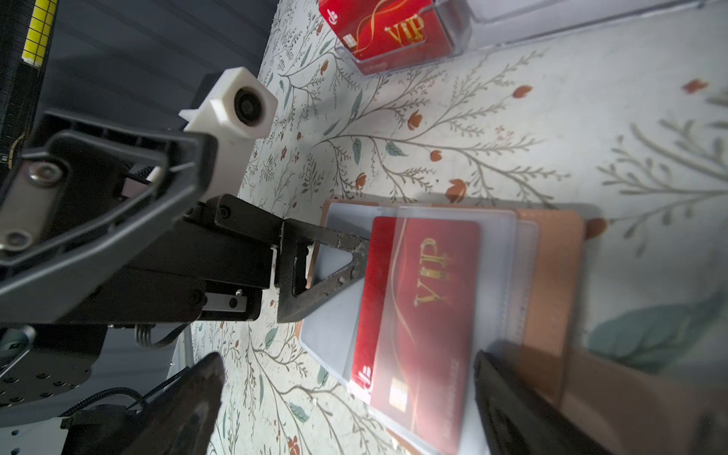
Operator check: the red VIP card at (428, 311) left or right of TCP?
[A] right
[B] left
[A]
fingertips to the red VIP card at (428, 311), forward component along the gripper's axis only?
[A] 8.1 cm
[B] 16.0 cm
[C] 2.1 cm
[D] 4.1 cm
[C]
